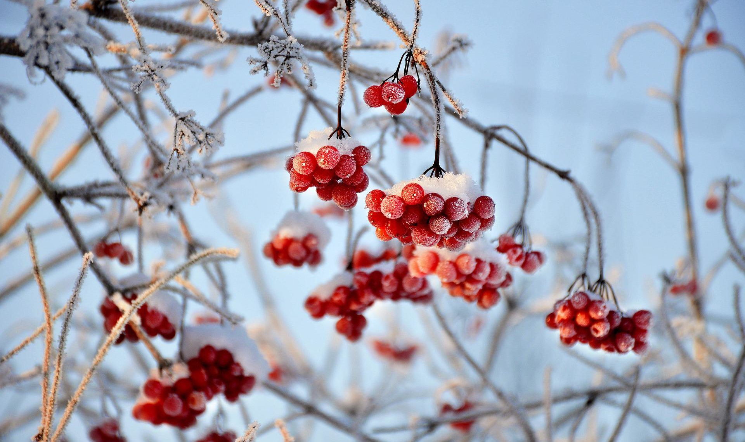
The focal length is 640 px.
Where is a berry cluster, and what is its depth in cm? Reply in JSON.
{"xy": [430, 211], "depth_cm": 24.4}
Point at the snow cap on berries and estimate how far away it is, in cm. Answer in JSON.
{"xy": [444, 186], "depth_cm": 25.1}
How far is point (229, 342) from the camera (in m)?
0.355
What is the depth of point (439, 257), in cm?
32.6
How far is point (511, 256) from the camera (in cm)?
32.9
